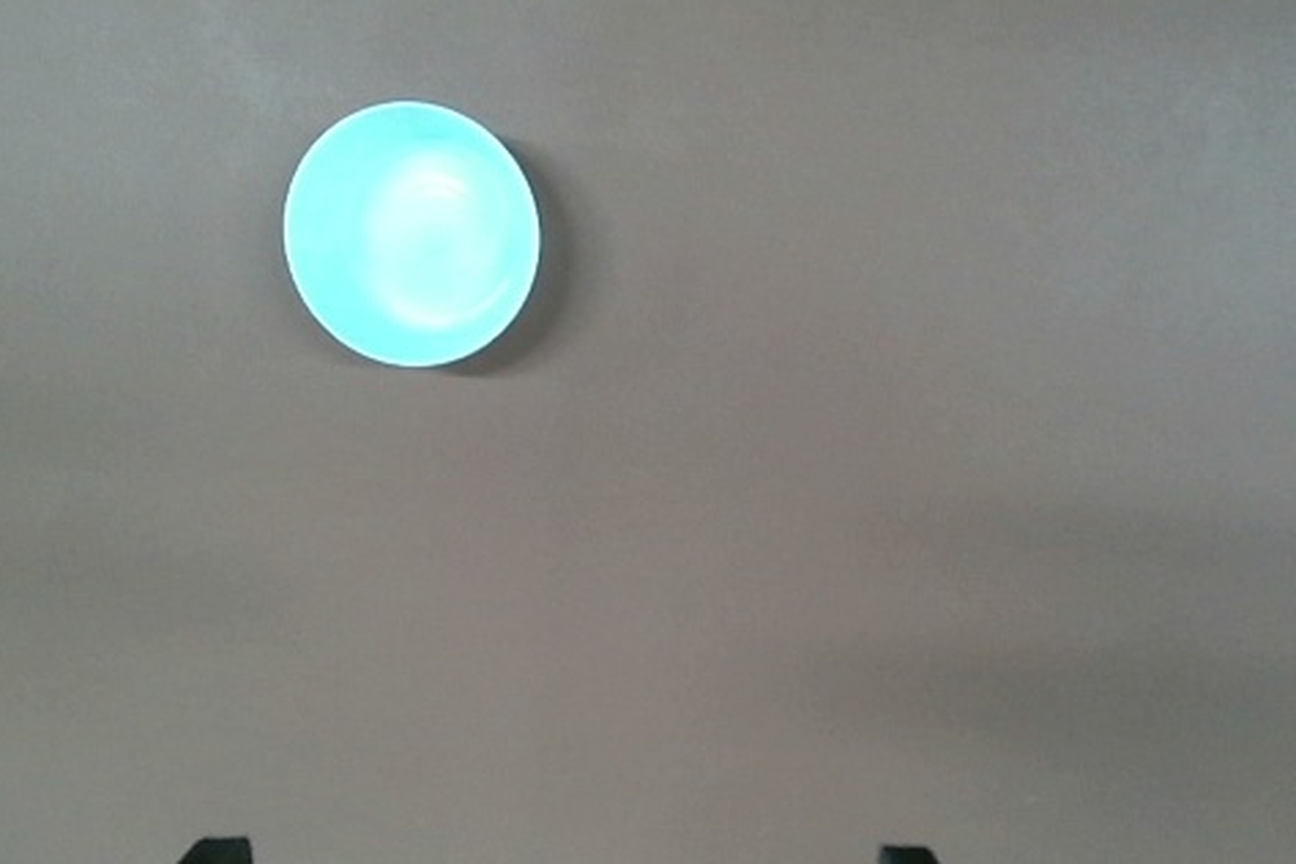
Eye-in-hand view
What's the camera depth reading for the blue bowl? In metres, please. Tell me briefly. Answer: Somewhere near 0.526 m.
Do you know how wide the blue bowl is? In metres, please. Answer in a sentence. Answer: That'd be about 0.121 m.
